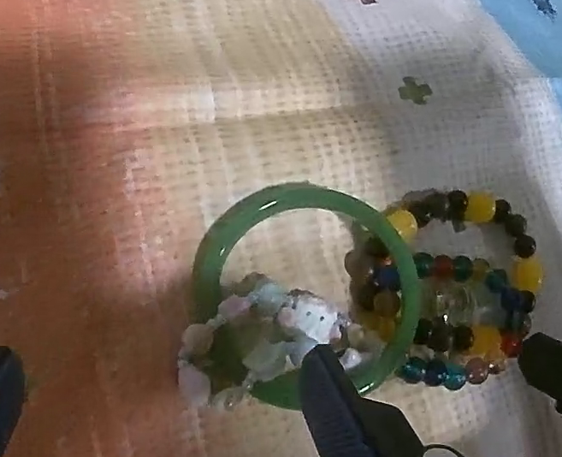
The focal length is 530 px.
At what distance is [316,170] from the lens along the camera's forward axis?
0.190 meters

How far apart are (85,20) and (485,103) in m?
0.177

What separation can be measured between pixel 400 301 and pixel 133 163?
10.1cm

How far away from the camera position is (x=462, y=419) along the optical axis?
18.0cm

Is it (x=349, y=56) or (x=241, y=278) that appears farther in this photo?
(x=349, y=56)

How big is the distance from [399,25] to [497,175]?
80 millimetres

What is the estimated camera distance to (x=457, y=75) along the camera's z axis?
22.7cm

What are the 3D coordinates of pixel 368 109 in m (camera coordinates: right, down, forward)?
(0.036, -0.047, 0.206)

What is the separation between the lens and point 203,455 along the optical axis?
148mm

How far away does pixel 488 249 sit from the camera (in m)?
0.205

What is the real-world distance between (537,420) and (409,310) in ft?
0.281

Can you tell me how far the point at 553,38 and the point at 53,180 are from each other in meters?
0.280

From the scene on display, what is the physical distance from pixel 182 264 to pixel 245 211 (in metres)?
0.028

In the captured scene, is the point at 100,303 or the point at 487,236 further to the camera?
the point at 487,236

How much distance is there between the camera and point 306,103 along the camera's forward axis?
19.9 centimetres

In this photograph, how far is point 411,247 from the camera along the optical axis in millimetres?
195

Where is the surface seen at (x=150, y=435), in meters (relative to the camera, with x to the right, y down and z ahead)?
(-0.037, 0.062, 0.144)

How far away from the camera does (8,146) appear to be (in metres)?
0.157

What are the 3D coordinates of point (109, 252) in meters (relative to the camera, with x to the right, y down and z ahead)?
(-0.053, 0.008, 0.158)

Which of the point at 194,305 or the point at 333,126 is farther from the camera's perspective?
the point at 333,126

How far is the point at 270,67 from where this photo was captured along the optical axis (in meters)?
0.199

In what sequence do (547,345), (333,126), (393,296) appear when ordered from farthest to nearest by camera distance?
1. (333,126)
2. (393,296)
3. (547,345)

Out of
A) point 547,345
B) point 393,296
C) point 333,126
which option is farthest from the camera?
point 333,126
